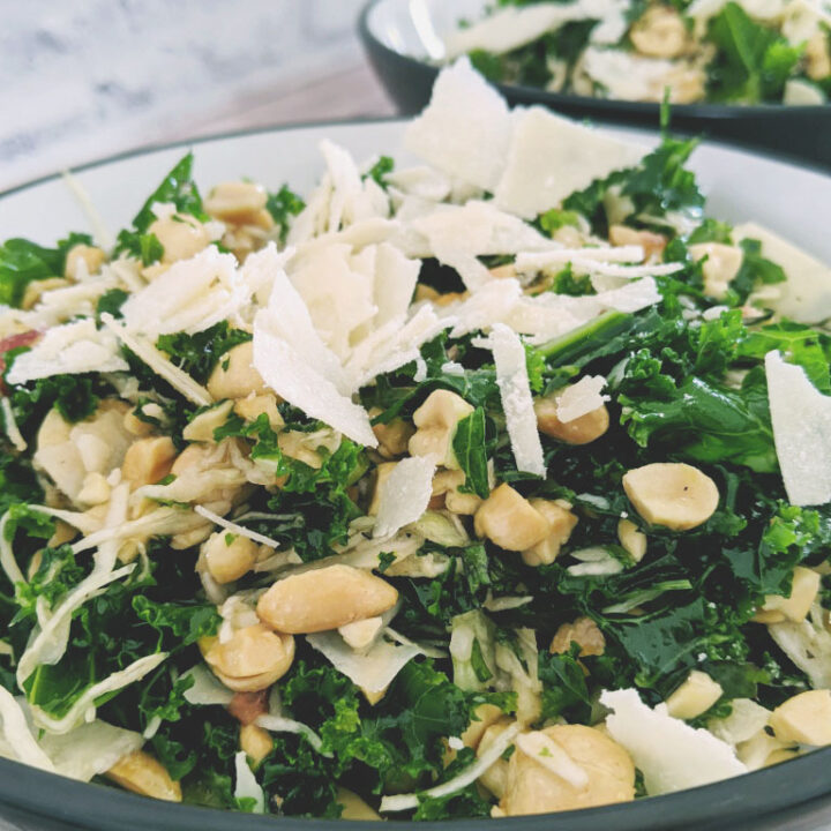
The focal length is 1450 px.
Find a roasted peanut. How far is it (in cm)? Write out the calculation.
Pixel: (324, 599)
Edges: (257, 609), (395, 590)
Span in pixels = √((395 − 257)² + (609 − 590)²) = 139 px
Real span ≈ 1.6 cm
Depth = focal length × real span ÷ span in pixels = 1450 × 1.6 ÷ 139 = 16.7 cm
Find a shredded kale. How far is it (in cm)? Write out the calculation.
Pixel: (146, 216)
Edges: (117, 255), (193, 157)
Span in pixels = √((193 − 117)² + (255 − 157)²) = 124 px
Real span ≈ 2.0 cm
Depth = focal length × real span ÷ span in pixels = 1450 × 2.0 ÷ 124 = 23.4 cm
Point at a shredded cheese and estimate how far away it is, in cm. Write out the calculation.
Pixel: (517, 399)
Edges: (500, 323), (534, 473)
Span in pixels = √((534 − 500)² + (473 − 323)²) = 154 px
Real span ≈ 1.9 cm
Depth = focal length × real span ÷ span in pixels = 1450 × 1.9 ÷ 154 = 17.9 cm
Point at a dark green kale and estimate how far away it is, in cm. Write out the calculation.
Pixel: (201, 349)
Edges: (169, 357), (251, 336)
Span in pixels = √((251 − 169)² + (357 − 336)²) = 85 px
Real span ≈ 1.1 cm
Depth = focal length × real span ÷ span in pixels = 1450 × 1.1 ÷ 85 = 18.8 cm
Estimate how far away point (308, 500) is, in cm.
17.7
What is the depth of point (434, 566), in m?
0.17
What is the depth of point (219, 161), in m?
0.27
